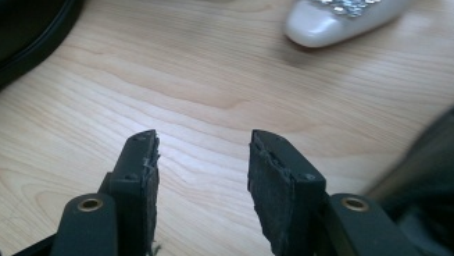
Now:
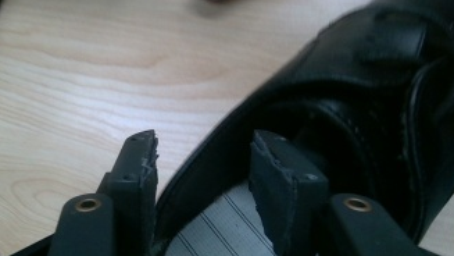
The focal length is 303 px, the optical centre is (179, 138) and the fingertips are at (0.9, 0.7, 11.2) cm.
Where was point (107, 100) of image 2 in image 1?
[179, 137]
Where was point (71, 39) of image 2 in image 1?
[145, 66]
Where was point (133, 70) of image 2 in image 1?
[210, 109]
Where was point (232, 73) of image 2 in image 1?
[319, 129]
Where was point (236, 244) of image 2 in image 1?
out of view
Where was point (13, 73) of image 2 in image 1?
[81, 92]
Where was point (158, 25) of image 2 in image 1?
[240, 66]
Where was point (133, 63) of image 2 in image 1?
[210, 101]
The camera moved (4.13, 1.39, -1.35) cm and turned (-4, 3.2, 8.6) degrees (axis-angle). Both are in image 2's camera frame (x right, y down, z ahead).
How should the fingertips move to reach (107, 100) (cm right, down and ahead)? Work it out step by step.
In image 1: (179, 137)
Lens distortion: small
Without the rotation = (179, 137) rotated by (4, -3.2, -8.6) degrees = (160, 117)
Disparity in x = 160 - 107 = 53 px
Pixels from centre = 160 - 179 = -19 px
Depth = (focal length · move right - pixels from centre · move ahead) / disparity = (303 · 4.13 - (-19) · (-1.35)) / 53 = (1251.39 - 25.65) / 53 = 1225.74 / 53 = 23.1 cm
Right of the camera = (x - centre x) · depth / focal length = (107 - 179) · 23.1 / 303 = -5.5 cm
Down from the camera = (y - centre y) · depth / focal length = (100 - 138) · 23.1 / 303 = -2.9 cm
Offset = (right, down, depth) - fingertips = (-5.5, -2.9, 23.1) - (0.9, 0.7, 11.2) = (-6.4, -3.6, 11.9) cm
Between the fingers? no
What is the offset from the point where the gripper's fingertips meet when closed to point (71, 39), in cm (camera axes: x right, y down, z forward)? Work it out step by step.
In image 1: (145, 66)
Lens distortion: small
Without the rotation = (145, 66) rotated by (4, -3.2, -8.6) degrees = (115, 50)
Disparity in x = 115 - 71 = 44 px
Pixels from centre = 115 - 179 = -64 px
Depth = (focal length · move right - pixels from centre · move ahead) / disparity = (303 · 4.13 - (-64) · (-1.35)) / 44 = (1251.39 - 86.4) / 44 = 1164.99 / 44 = 26.5 cm
Right of the camera = (x - centre x) · depth / focal length = (71 - 179) · 26.5 / 303 = -9.4 cm
Down from the camera = (y - centre y) · depth / focal length = (39 - 138) · 26.5 / 303 = -8.7 cm
Offset = (right, down, depth) - fingertips = (-9.4, -8.7, 26.5) - (0.9, 0.7, 11.2) = (-10.3, -9.4, 15.3) cm
Between the fingers? no
